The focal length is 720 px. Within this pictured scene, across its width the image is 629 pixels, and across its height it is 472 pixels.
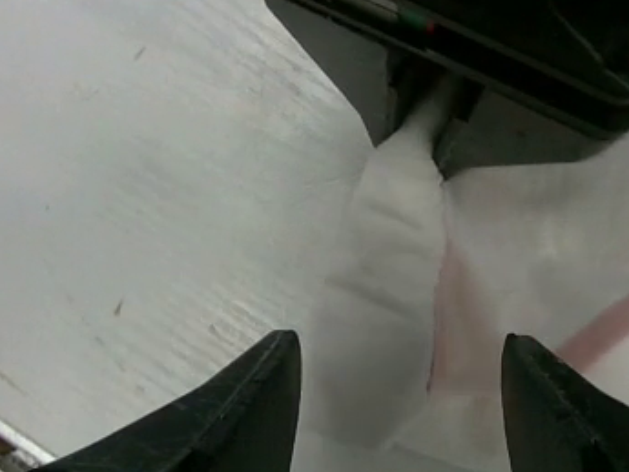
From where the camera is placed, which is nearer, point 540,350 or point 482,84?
point 482,84

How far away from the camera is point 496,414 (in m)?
0.18

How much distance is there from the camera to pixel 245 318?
0.19m

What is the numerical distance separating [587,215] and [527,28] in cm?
10.7

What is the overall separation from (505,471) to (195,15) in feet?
0.47

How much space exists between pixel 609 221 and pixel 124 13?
5.36 inches

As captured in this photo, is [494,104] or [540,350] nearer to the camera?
[494,104]

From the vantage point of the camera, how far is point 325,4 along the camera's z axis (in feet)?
0.33

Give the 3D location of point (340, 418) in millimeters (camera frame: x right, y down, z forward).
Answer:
(7, 46, 182)

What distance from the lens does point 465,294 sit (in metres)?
0.18

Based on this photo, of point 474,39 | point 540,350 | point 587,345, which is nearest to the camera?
point 474,39

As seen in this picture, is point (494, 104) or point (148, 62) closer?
point (494, 104)

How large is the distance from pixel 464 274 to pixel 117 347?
0.299 feet

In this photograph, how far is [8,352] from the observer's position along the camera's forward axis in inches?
7.65

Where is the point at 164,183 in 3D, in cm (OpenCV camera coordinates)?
(-3.8, -1.4, 19.1)

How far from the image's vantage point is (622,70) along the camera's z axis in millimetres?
82

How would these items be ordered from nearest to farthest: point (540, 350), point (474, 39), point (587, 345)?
point (474, 39)
point (540, 350)
point (587, 345)

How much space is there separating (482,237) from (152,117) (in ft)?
0.30

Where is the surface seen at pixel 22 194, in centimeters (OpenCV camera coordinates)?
(-7.4, -1.1, 19.5)

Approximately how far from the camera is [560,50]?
0.271ft

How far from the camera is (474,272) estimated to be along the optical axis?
0.594 ft

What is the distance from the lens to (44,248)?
194 millimetres
